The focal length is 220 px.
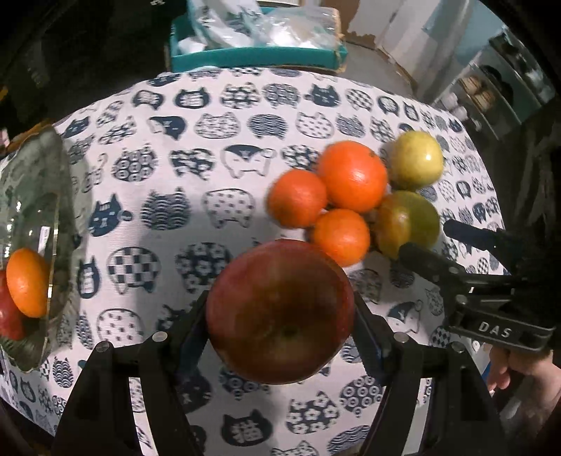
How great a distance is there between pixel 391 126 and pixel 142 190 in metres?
0.30

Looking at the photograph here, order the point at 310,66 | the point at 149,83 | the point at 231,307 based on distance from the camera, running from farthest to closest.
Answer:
the point at 310,66 → the point at 149,83 → the point at 231,307

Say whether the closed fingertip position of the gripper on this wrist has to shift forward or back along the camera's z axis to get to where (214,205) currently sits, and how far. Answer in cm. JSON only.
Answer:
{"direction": "forward", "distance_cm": 3.1}

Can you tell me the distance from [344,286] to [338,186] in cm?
9.1

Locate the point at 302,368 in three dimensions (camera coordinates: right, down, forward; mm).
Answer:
(10, 56, 78)

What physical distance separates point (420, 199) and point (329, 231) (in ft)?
0.28

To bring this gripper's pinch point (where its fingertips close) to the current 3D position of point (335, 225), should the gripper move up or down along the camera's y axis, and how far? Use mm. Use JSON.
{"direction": "up", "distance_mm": 43}

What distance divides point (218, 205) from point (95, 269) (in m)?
0.11

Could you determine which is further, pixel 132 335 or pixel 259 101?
pixel 259 101

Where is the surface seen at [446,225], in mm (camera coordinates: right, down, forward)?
(169, -11, 170)

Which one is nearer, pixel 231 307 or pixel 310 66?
pixel 231 307

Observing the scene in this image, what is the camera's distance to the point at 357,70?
915 mm

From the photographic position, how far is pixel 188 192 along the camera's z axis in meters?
0.16

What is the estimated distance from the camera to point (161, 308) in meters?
0.13

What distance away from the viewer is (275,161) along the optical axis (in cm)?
18.9

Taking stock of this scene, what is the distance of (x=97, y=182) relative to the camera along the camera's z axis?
0.13 meters

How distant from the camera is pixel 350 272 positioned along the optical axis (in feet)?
0.60

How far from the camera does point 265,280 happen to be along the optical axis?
3.16 inches

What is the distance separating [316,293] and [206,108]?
0.20 meters

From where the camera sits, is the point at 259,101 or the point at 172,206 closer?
the point at 172,206

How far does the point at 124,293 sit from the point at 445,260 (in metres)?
0.21

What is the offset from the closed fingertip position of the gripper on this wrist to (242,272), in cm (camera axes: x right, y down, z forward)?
(-1.4, -2.1, -4.6)

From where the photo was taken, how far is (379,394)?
0.439 feet

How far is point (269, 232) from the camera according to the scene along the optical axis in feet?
0.56

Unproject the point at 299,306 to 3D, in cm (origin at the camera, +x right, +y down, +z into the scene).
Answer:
(0.8, 2.7, 7.9)

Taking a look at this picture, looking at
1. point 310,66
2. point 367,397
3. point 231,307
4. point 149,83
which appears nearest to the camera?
point 231,307

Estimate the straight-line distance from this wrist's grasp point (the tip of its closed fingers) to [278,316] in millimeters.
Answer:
53
